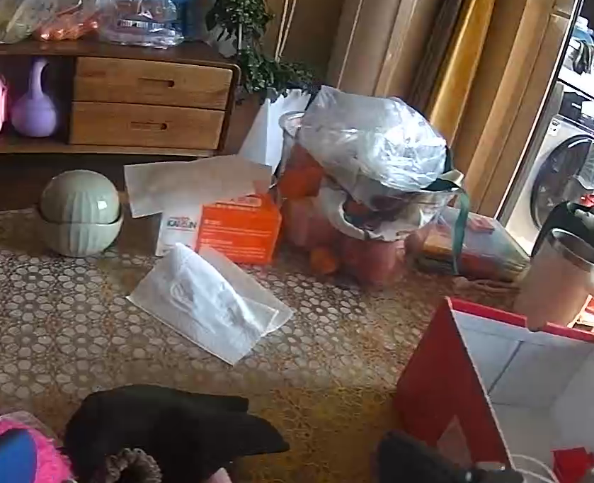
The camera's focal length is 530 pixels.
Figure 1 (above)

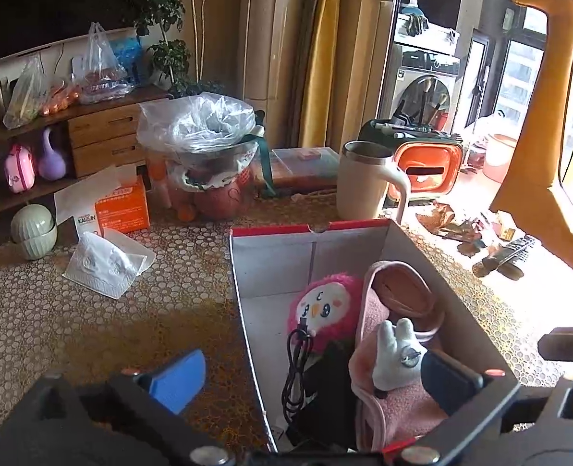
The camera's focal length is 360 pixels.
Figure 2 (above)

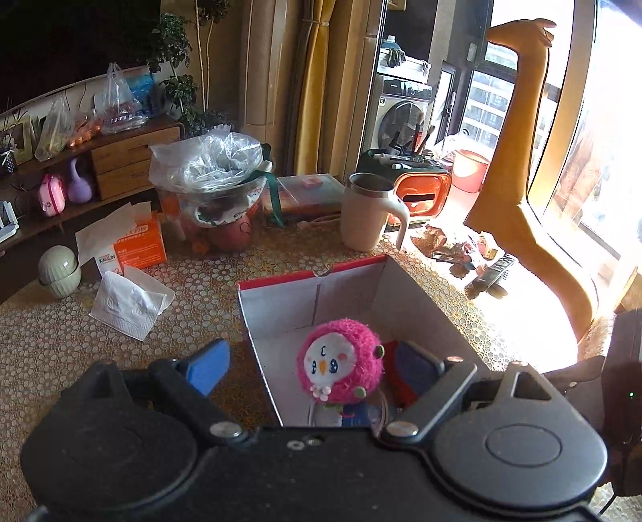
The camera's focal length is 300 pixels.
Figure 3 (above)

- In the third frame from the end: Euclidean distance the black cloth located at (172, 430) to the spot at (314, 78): 1746 mm
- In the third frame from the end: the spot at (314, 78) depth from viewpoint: 1884 mm
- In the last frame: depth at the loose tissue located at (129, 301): 389 mm
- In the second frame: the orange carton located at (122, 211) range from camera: 535 mm
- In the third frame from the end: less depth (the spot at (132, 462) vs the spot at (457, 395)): the spot at (132, 462)
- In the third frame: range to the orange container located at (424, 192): 608 mm
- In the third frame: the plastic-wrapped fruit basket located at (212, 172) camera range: 392 mm
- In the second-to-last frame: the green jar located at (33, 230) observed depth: 459 mm
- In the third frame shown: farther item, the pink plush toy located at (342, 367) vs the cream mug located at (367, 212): the cream mug
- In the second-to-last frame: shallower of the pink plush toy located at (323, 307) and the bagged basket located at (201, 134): the pink plush toy
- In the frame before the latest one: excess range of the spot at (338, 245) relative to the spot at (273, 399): 111 mm
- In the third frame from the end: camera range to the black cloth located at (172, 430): 297 mm
